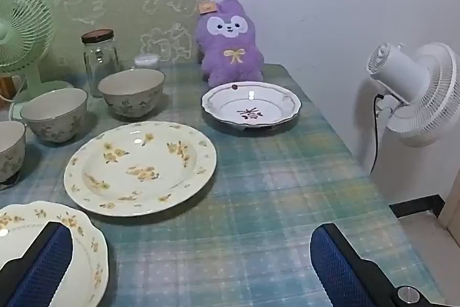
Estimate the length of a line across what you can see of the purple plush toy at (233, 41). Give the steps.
Actual span ≈ 12.2 cm
Opposite edges: (200, 48), (254, 37)
Span in pixels = sqrt((254 - 200)^2 + (48 - 37)^2) = 55 px
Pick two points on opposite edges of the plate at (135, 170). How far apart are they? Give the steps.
Actual span ≈ 20.3 cm
Opposite edges: (65, 183), (216, 154)
Span in pixels = sqrt((216 - 65)^2 + (183 - 154)^2) = 154 px
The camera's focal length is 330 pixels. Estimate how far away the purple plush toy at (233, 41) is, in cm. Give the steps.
Depth = focal length * actual span / span in pixels = 330 * 12.2 / 55 = 73.2 cm
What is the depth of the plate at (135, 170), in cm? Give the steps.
Depth = focal length * actual span / span in pixels = 330 * 20.3 / 154 = 43.5 cm
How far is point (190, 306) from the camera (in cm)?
27.6
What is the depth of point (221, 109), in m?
0.59
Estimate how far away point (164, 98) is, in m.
0.67
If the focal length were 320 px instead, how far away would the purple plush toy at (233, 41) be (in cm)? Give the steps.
Depth = focal length * actual span / span in pixels = 320 * 12.2 / 55 = 71.0 cm
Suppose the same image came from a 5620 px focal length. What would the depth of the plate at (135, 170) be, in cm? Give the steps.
Depth = focal length * actual span / span in pixels = 5620 * 20.3 / 154 = 740.8 cm
